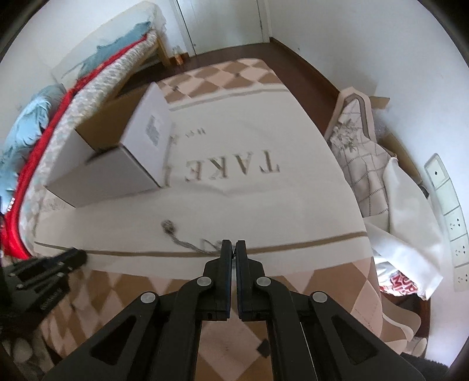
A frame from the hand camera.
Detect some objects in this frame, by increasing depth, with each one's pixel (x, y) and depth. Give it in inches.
- white cardboard box: [121, 150], 5.1 in
- white cloth: [249, 164], 7.2 in

